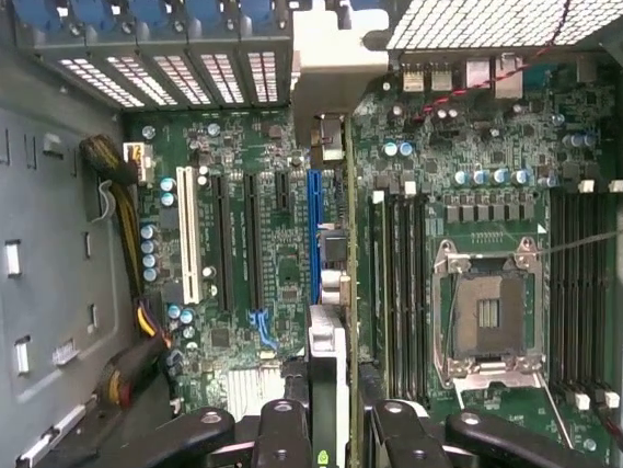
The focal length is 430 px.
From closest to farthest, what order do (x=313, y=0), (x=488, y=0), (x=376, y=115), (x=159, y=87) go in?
(x=313, y=0) < (x=488, y=0) < (x=159, y=87) < (x=376, y=115)

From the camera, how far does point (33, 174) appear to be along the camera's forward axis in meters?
0.18

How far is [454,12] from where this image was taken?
0.20 meters

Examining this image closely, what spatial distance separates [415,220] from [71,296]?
8.04 inches

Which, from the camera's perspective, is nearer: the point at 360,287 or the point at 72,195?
the point at 72,195

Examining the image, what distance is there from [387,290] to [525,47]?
0.531 ft

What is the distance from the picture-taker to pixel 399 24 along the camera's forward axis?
8.41 inches

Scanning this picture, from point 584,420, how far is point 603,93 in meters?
0.23

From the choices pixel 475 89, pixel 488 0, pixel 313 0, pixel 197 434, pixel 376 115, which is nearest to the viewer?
pixel 197 434

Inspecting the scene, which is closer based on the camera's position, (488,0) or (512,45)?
(488,0)

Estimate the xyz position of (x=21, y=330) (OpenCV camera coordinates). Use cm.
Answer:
(-11.3, 3.7, 16.2)

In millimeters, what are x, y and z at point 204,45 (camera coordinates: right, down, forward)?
(-44, -76, 175)

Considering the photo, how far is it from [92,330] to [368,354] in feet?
0.56

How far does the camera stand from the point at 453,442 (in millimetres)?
95

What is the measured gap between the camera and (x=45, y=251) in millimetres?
183

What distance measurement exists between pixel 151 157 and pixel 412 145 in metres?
0.17

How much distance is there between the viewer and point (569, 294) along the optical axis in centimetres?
29.2

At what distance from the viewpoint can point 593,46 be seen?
25.3 cm

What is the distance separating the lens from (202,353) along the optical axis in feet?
0.93

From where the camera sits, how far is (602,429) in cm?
30.3

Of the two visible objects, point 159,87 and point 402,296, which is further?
point 402,296

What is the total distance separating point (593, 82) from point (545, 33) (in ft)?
0.28

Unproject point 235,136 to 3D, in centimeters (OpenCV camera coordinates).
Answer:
(-4.9, -6.3, 27.9)
